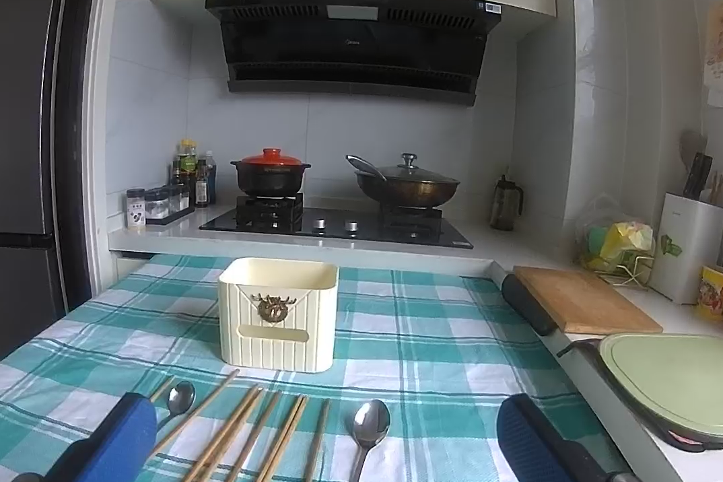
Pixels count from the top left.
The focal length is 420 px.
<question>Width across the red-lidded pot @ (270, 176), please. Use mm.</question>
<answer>202</answer>
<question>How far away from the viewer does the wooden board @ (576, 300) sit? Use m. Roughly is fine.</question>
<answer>0.66</answer>
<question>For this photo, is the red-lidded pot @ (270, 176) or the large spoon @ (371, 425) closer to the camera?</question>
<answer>large spoon</answer>
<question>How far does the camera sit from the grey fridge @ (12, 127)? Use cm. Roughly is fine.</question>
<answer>92</answer>
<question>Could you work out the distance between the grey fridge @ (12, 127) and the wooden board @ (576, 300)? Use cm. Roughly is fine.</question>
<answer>151</answer>
